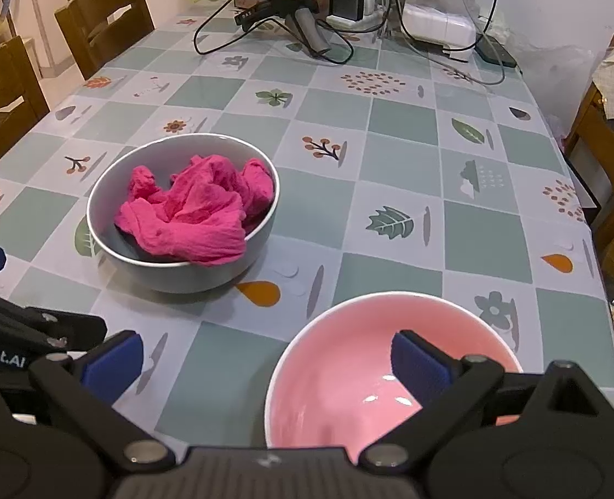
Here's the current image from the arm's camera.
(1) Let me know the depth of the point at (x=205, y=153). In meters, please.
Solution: Around 0.371 meters
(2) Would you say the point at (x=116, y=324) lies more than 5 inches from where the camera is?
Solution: Yes
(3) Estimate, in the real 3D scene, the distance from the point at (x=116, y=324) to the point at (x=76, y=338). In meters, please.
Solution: Around 0.163 meters
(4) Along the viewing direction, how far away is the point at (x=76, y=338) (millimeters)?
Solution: Around 165 millimeters
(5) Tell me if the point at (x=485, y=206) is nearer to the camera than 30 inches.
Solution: Yes
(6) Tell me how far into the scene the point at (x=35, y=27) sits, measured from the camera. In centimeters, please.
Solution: Around 197.8 centimeters
